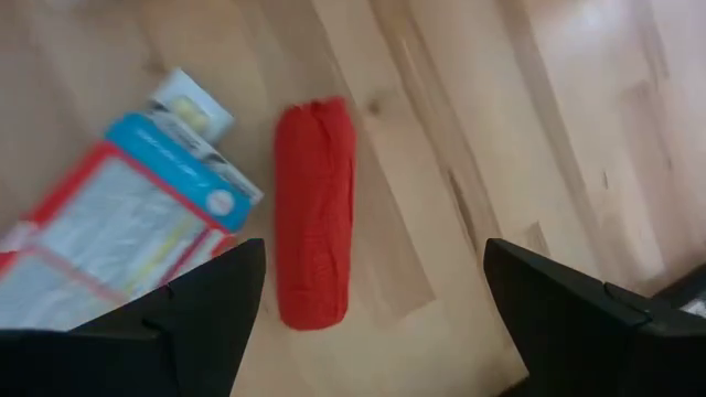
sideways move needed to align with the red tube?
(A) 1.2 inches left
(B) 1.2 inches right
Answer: A
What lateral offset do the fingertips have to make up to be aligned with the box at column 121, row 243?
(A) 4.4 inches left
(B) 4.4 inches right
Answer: A
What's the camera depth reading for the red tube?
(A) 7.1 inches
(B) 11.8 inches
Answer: A
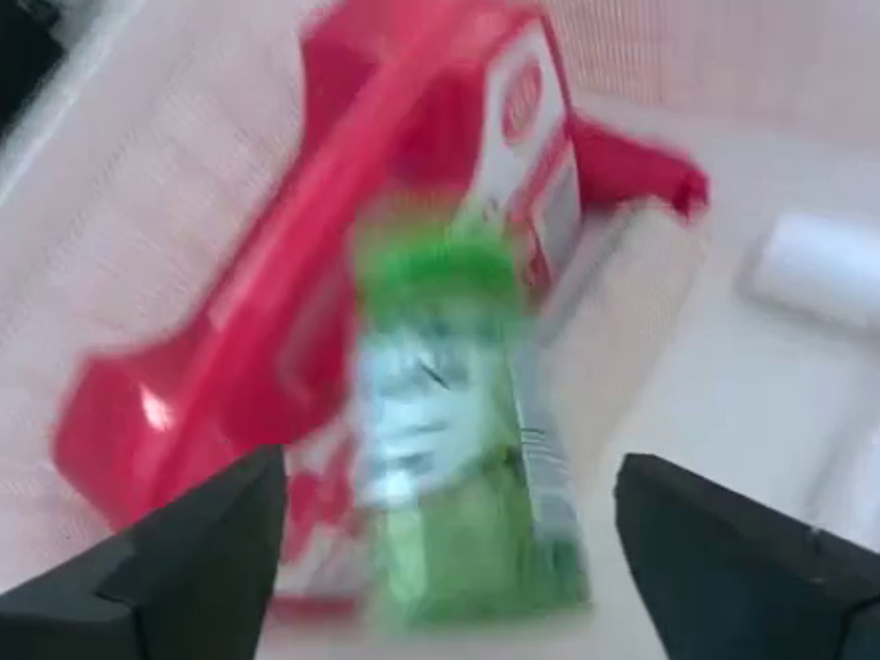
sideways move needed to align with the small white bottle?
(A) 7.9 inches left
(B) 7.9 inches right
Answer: B
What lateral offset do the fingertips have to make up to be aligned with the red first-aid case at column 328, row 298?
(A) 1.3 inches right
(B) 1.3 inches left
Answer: B
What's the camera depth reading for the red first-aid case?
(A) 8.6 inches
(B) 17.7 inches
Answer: A
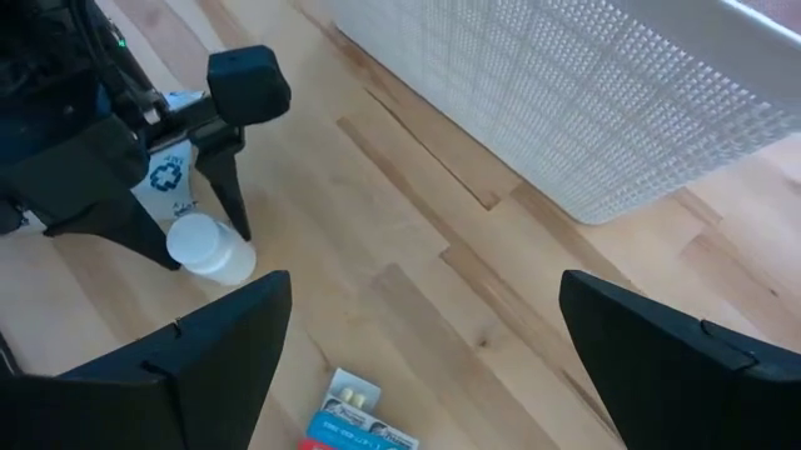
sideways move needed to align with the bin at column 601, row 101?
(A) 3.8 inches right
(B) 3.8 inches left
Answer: A
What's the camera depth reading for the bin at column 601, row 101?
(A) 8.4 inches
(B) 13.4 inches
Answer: A
